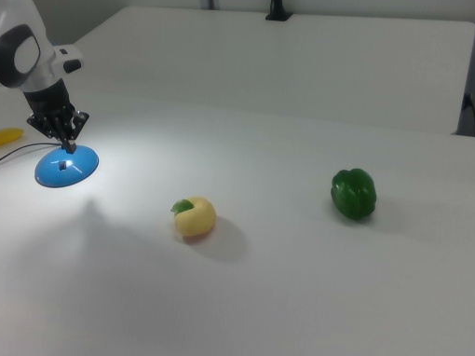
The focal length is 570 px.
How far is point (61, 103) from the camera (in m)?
1.055
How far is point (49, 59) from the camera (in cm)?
99.9
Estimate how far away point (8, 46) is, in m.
0.878
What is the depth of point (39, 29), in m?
0.967
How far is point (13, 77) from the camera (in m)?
0.895
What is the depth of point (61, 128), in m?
1.096
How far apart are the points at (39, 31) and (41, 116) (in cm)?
19.5
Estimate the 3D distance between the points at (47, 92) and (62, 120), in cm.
8.1
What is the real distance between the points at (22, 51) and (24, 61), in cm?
1.5
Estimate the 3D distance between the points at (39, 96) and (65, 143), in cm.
13.9
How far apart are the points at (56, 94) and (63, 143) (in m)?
0.134
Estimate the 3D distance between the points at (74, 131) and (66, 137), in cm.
2.7
